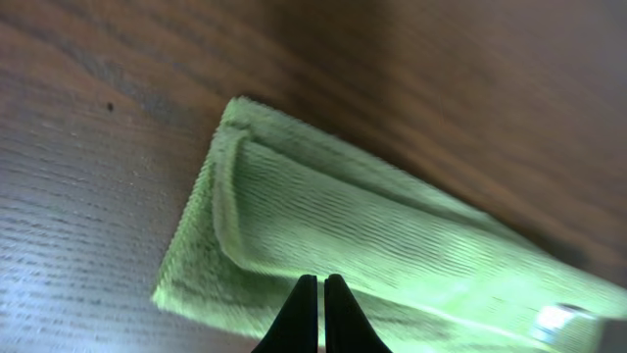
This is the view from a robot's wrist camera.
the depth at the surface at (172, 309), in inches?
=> 5.5 in
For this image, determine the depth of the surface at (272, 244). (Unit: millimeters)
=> 142 mm
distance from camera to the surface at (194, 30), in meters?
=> 0.136 m
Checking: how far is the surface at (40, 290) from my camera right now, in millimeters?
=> 122 mm
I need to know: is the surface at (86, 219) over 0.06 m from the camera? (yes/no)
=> Yes
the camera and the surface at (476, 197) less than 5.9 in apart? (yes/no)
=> No
